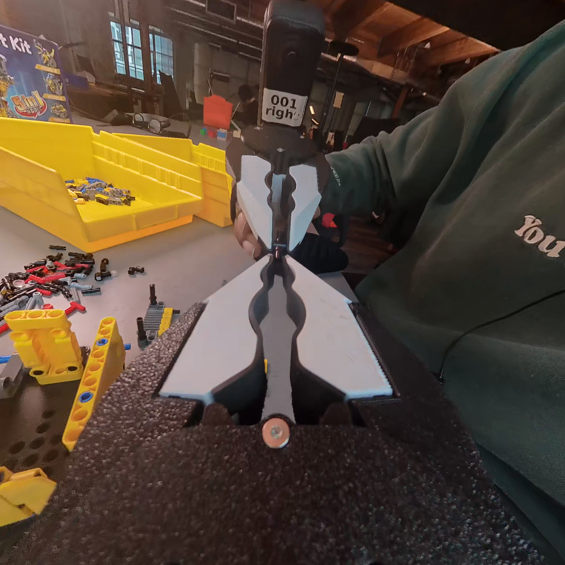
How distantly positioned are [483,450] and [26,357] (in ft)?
1.02

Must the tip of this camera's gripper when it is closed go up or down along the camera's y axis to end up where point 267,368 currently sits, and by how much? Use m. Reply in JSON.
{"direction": "down", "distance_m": 0.096}

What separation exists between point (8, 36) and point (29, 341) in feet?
2.17

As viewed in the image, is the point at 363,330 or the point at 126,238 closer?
the point at 363,330

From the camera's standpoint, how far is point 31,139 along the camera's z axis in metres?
0.41

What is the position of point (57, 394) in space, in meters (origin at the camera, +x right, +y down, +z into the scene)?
(-0.141, 0.070, 0.149)

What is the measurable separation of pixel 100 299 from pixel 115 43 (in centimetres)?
542.5

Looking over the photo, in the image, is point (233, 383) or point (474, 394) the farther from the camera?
point (474, 394)

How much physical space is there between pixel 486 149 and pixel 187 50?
20.760ft

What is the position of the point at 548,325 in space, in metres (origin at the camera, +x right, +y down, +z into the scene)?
(0.172, 0.028, 0.153)

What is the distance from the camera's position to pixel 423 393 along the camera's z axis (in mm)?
64

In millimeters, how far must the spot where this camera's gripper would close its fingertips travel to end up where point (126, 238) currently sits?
301

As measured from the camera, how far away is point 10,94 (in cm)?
45.3

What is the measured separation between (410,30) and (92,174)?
6369 mm

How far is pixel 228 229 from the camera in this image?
1.546 ft

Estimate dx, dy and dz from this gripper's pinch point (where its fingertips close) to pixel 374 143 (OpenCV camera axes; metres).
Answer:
(0.152, -0.216, 0.240)

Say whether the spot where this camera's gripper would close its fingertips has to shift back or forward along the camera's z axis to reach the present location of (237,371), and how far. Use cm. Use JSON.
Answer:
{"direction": "back", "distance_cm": 8.4}

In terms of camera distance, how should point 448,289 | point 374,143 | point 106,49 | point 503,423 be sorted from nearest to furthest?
point 503,423 < point 448,289 < point 374,143 < point 106,49

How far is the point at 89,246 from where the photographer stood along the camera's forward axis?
302mm

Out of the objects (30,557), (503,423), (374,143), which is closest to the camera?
(30,557)

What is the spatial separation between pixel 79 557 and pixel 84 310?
25.8 cm

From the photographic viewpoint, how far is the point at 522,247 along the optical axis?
177mm

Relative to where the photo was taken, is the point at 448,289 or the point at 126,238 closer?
the point at 448,289

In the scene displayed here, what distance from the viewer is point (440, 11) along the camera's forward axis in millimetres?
2985

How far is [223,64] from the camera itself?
15.784 ft

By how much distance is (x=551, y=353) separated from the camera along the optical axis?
5.76 inches

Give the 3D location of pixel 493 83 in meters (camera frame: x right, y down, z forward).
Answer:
(0.224, -0.211, 0.252)
